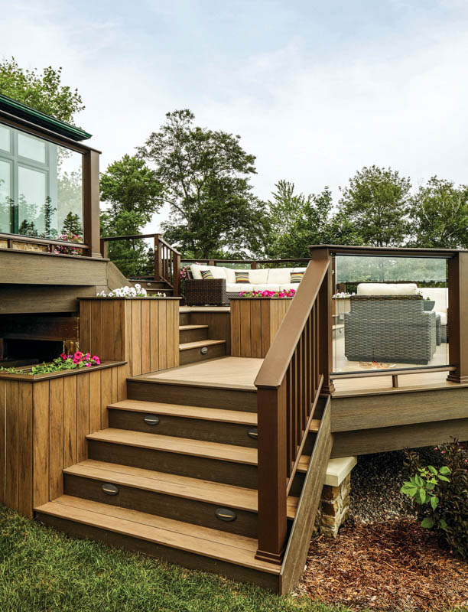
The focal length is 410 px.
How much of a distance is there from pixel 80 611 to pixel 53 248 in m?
2.71

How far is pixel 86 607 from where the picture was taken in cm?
185

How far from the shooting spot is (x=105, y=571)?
2.11m

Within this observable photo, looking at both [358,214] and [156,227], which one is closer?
[156,227]

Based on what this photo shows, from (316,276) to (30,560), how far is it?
2.26 metres

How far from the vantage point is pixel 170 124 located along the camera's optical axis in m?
21.0

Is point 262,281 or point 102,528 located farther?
point 262,281

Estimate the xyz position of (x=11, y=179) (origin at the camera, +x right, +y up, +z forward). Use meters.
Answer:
(-1.89, 1.07, 3.48)

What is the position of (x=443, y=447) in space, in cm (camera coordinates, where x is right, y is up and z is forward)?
(213, -144, 417)

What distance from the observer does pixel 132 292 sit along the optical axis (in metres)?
3.81

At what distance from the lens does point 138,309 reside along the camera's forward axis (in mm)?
3580

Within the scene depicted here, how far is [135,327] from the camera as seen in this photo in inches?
141

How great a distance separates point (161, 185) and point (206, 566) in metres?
19.8

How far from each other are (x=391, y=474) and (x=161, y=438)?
2219mm

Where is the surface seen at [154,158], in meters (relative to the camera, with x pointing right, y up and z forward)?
(-4.09, 7.61, 21.16)

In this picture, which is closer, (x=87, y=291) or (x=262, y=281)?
(x=87, y=291)

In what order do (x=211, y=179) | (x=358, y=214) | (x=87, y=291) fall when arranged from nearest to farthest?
(x=87, y=291) < (x=211, y=179) < (x=358, y=214)

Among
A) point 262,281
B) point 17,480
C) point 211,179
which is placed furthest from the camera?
point 211,179

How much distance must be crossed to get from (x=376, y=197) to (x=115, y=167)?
15.5 metres

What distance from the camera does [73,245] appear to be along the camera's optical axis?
3.66m

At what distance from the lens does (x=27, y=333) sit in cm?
432

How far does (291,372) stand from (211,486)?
0.96 metres

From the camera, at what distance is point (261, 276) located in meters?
8.85
